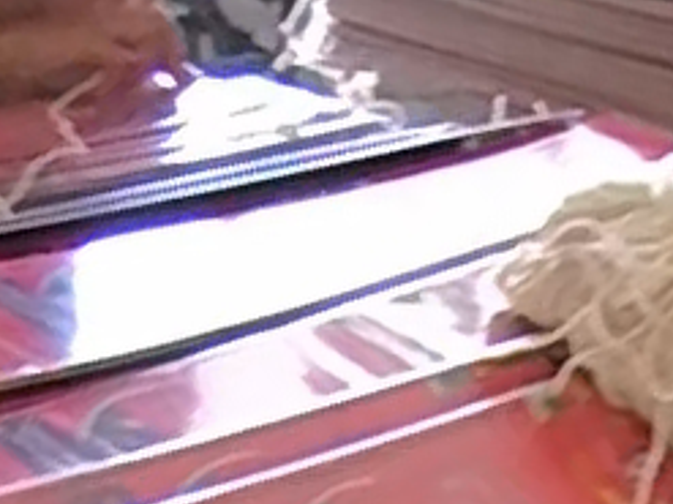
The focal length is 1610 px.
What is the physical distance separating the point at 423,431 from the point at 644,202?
0.15 m

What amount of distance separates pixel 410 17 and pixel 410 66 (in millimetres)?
42

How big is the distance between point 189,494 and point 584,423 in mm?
180

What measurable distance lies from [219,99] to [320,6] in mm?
390

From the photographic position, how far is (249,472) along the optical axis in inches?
22.63

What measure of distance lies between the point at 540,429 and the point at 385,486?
0.296ft

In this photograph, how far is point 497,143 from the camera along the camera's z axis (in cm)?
102.8

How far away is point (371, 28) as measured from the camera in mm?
1438

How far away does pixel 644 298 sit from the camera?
660 millimetres

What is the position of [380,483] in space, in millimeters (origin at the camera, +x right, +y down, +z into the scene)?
(16, 84, 583)

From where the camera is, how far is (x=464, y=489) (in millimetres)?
597

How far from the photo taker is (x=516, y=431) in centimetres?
64.2

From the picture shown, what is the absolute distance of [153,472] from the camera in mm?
561

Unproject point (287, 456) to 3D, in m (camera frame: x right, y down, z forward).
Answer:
(-0.018, 0.075, 0.588)

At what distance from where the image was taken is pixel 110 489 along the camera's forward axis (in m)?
0.55

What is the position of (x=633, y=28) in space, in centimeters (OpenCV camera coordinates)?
(23.3, -17.5, 126.5)

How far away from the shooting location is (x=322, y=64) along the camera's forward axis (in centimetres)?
146.6
